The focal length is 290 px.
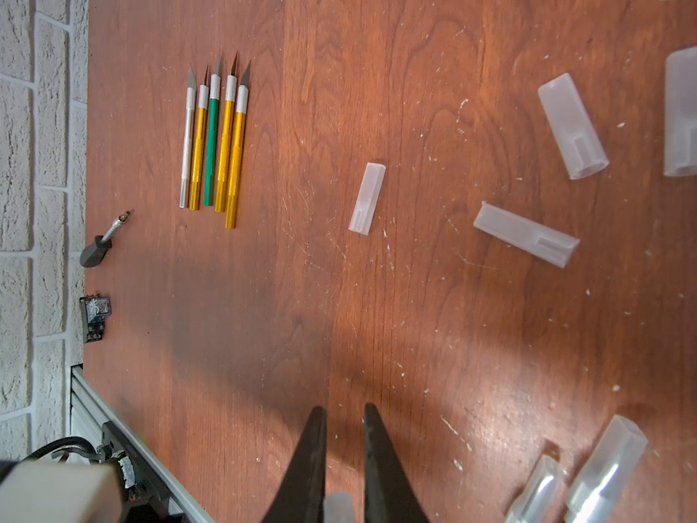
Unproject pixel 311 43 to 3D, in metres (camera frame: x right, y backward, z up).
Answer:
(-0.027, -0.207, 0.145)

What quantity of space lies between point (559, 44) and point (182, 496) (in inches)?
18.52

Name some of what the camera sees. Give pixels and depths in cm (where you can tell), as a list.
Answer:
- black-handled screwdriver (103, 238): 42.8 cm
- cap (338, 506)

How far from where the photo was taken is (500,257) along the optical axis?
14.2cm

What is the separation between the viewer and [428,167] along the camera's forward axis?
16.1cm

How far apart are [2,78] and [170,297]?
493 mm

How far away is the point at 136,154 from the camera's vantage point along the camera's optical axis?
38.5 centimetres

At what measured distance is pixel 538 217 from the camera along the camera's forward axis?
0.13 meters

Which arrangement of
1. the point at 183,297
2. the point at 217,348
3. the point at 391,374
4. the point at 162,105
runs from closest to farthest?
the point at 391,374 < the point at 217,348 < the point at 183,297 < the point at 162,105

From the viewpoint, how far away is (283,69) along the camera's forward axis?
0.22 m

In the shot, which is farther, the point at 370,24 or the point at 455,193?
the point at 370,24

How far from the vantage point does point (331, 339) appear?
201mm

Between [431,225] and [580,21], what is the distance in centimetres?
9.9

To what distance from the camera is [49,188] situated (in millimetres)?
517

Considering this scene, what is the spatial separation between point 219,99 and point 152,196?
0.16 meters

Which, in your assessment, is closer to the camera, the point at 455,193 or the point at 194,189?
the point at 455,193

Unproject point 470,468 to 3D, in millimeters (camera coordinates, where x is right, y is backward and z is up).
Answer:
(62, -151, -98)

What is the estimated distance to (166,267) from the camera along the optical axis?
33.9 centimetres
